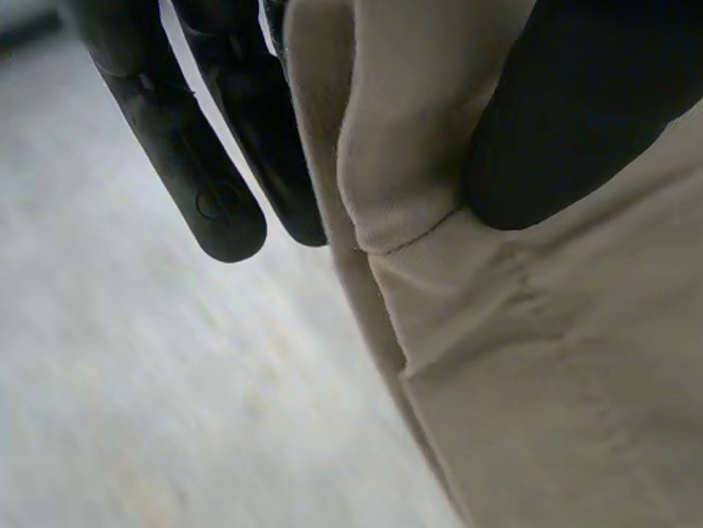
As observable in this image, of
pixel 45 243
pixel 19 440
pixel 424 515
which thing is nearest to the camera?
pixel 424 515

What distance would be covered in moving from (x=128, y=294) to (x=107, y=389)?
116 mm

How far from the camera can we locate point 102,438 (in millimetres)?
568

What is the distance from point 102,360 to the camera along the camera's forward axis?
0.62m

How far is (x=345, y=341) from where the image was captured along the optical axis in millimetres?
589

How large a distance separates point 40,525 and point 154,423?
4.93 inches

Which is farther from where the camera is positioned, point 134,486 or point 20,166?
point 20,166

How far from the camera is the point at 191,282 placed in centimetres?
66.1

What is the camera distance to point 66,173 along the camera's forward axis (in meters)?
0.80

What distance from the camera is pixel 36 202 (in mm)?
778

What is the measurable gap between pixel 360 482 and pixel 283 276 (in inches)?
9.61

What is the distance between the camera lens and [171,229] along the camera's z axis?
2.337ft

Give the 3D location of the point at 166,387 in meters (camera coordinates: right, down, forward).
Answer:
(-0.189, 0.127, 0.590)

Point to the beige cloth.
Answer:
(610,379)

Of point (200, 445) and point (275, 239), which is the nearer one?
point (200, 445)

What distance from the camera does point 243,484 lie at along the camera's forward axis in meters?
0.52

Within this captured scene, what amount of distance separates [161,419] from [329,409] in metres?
0.17

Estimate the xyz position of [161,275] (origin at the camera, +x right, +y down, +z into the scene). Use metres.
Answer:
(-0.222, 0.013, 0.675)
